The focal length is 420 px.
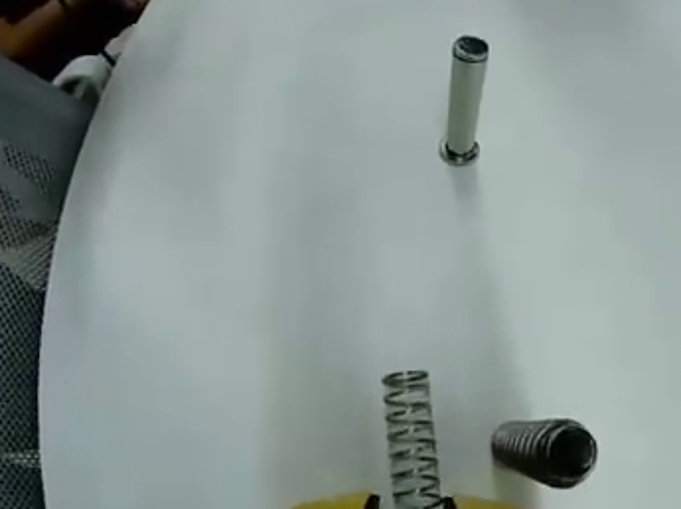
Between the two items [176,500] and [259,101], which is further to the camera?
[259,101]

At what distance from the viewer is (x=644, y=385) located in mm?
117

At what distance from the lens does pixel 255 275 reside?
163 millimetres

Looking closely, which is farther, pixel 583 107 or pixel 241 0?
pixel 241 0

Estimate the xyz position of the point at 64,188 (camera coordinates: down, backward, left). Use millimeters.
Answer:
(-49, -226, 179)

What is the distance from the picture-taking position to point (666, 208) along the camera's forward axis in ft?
0.472

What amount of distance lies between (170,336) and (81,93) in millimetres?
210

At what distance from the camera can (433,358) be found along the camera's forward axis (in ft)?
0.449

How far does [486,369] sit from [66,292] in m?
0.200

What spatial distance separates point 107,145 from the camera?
222 millimetres

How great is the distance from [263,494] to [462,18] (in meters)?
0.259

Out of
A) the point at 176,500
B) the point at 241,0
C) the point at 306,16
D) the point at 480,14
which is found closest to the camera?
the point at 176,500

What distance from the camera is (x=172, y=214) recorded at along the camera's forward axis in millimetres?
186

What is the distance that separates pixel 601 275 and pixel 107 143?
0.268m

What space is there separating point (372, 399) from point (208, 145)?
14.5 centimetres

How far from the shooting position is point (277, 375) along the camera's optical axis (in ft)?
0.473

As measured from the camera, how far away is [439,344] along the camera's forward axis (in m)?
0.138

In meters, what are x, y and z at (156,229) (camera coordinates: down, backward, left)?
(-0.014, -0.184, 0.086)

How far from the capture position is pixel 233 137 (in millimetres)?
198

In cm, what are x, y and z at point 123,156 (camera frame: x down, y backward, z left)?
(-5.9, -21.3, 12.5)

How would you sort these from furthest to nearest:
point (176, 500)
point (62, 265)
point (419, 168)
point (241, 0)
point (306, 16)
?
1. point (241, 0)
2. point (306, 16)
3. point (62, 265)
4. point (419, 168)
5. point (176, 500)

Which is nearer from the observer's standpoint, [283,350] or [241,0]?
[283,350]

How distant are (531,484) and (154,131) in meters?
0.246
